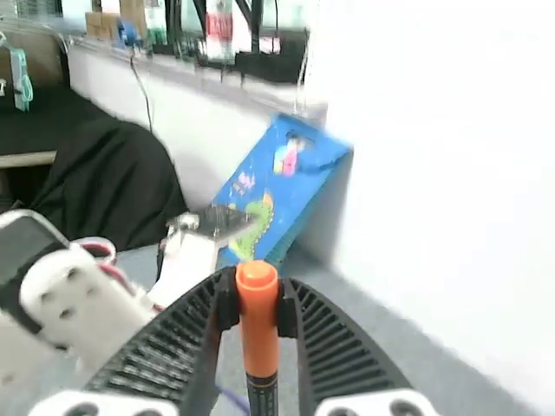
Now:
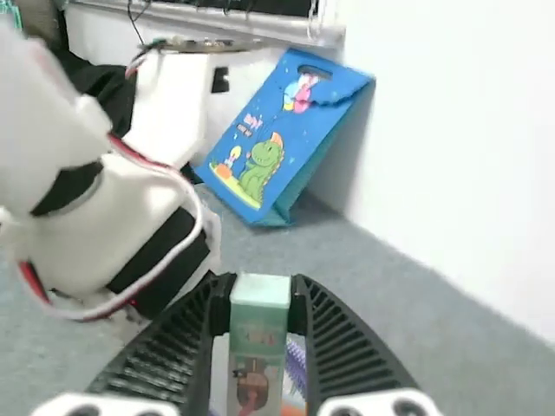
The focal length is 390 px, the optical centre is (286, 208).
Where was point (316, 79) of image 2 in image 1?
[303, 145]
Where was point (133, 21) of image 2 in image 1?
[136, 71]
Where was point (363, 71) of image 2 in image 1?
[343, 141]
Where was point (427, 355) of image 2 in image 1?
hidden
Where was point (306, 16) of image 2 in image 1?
[293, 89]
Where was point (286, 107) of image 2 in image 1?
[276, 169]
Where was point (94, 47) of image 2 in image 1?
[97, 88]
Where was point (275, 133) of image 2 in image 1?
[266, 195]
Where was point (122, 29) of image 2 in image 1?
[125, 76]
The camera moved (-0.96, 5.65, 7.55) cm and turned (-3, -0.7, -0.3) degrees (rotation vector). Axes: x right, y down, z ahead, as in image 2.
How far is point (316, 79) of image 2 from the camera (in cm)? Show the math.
Same point in image 1: (303, 145)
Lens distortion: small
With the camera's turn undone = (303, 145) rotated by (3, 0.7, 0.3) degrees = (308, 124)
Parallax in y = 124 - 79 = 45 px
Pixels from centre = 124 - 208 = -84 px
Depth = (focal length × move down - pixels from centre × move ahead) / parallax = (390 × 5.65 - (-84) × 7.55) / 45 = (2203.5 - (-634.2)) / 45 = 2837.7 / 45 = 63.1 cm
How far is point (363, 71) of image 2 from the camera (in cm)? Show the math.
Same point in image 1: (343, 141)
Lens distortion: small
With the camera's turn undone = (343, 141) rotated by (3, 0.7, 0.3) degrees = (349, 120)
Parallax in y = 120 - 71 = 49 px
Pixels from centre = 120 - 208 = -88 px
Depth = (focal length × move down - pixels from centre × move ahead) / parallax = (390 × 5.65 - (-88) × 7.55) / 49 = (2203.5 - (-664.4)) / 49 = 2867.9 / 49 = 58.5 cm
